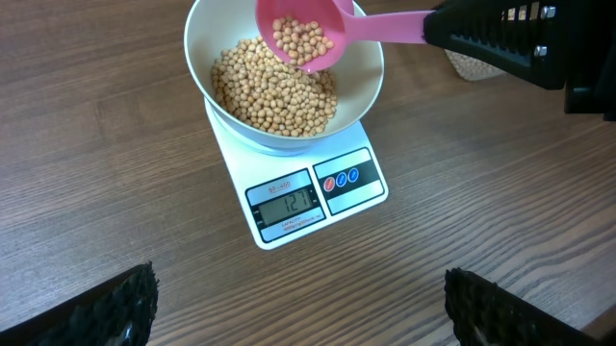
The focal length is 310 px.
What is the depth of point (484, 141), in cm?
40.6
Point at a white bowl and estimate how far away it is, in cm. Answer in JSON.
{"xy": [221, 23], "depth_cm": 28.6}
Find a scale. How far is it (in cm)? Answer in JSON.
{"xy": [304, 187], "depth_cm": 31.6}
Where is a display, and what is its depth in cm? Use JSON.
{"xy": [292, 203], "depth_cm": 31.3}
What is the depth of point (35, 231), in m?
0.271
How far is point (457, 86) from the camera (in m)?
0.423
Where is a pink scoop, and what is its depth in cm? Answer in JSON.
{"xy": [397, 28], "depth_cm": 19.8}
